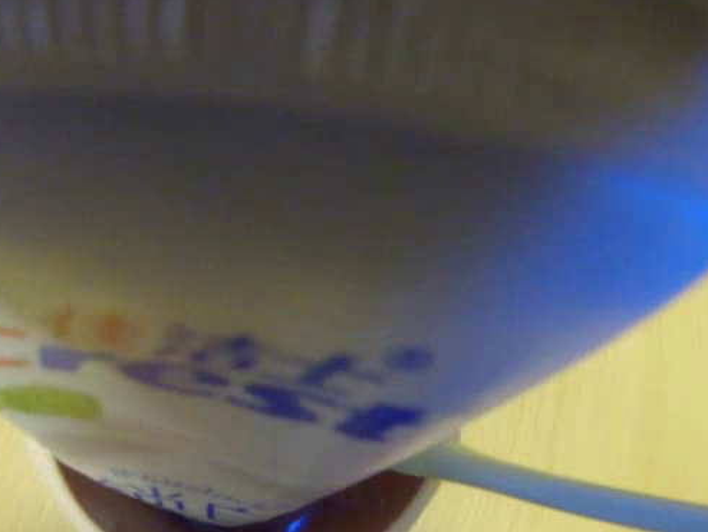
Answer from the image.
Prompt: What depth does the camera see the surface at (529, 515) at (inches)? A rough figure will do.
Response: 7 inches.

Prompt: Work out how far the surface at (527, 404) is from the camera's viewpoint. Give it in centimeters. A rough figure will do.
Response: 20 centimeters.

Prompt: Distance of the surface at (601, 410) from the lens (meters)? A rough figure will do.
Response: 0.21 meters.

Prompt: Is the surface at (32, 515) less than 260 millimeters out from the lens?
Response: Yep.

